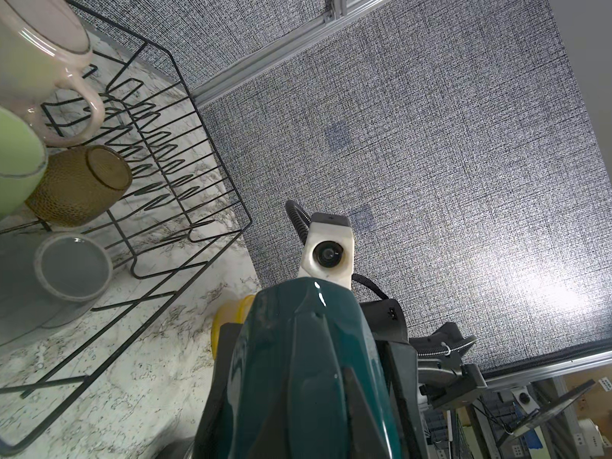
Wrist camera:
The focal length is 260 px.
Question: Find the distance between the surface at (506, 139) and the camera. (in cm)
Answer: 65.0

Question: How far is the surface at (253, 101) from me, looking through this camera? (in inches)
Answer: 31.1

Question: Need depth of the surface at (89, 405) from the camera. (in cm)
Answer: 28.7

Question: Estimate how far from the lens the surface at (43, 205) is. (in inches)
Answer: 10.9

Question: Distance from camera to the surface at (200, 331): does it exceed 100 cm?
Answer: no

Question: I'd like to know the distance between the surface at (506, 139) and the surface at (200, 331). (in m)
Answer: 0.832

